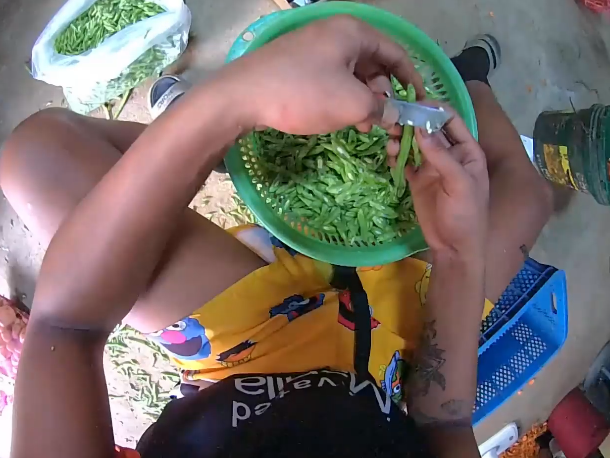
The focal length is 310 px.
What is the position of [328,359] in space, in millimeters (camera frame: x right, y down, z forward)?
(30, 144, 319)

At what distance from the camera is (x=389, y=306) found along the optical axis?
40.2 centimetres

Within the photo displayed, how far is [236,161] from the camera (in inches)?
12.43

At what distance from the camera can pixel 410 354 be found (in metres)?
0.346

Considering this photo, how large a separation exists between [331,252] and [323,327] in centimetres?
9.0

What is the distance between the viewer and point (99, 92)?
0.538m

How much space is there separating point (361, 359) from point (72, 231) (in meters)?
0.336

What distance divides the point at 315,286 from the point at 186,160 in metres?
0.305

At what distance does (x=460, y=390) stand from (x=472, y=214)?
0.682 ft

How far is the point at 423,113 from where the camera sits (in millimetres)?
213

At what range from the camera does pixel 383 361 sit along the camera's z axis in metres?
0.357

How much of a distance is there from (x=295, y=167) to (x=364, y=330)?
0.218m

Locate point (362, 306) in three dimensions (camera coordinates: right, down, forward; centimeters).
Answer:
(7.6, 9.8, 38.3)

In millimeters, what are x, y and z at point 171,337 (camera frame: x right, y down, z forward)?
(-150, 123, 307)

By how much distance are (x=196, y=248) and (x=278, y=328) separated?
13.5 centimetres

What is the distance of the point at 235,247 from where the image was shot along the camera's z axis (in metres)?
0.392

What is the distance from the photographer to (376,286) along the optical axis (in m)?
0.431

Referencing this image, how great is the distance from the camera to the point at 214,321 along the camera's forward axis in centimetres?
31.4
